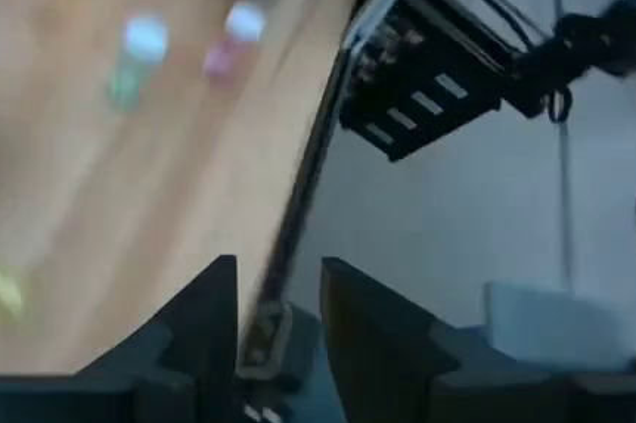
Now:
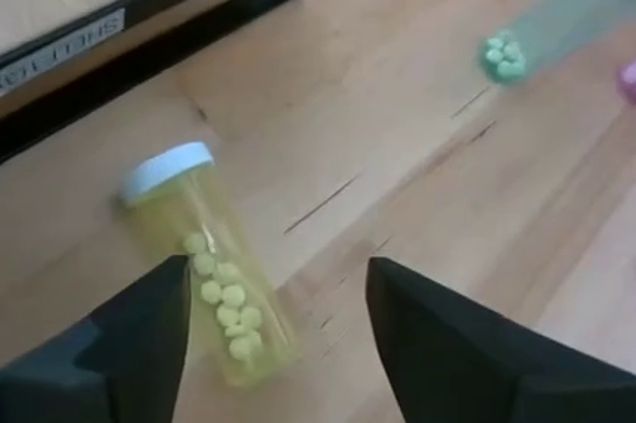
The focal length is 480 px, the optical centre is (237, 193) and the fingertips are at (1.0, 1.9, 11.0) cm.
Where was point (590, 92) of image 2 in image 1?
[186, 83]
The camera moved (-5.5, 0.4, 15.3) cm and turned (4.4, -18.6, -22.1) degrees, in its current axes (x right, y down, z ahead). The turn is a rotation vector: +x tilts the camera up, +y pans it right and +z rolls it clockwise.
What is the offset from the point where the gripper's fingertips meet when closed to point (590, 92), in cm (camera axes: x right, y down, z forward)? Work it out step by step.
In image 1: (186, 83)
Lens distortion: small
Corrected for the turn = (186, 83) rotated by (-4.4, 18.6, 22.1) degrees = (379, 137)
Shift in x = 379 - 590 = -211 px
Pixels from centre = 379 - 237 = 142 px
Depth = (focal length · move right - pixels from centre · move ahead) / shift = (480 · (-5.5) - 142 · 15.3) / (-211) = (-2640 - 2172.6) / (-211) = -4812.6 / (-211) = 22.8 cm
Right of the camera ≈ 17.1 cm
Down from the camera ≈ -4.9 cm
Offset = (right, down, depth) - fingertips = (17.1, -4.9, 22.8) - (1.0, 1.9, 11.0) = (16.1, -6.8, 11.8) cm
Would the fingertips close on that exact spot? no
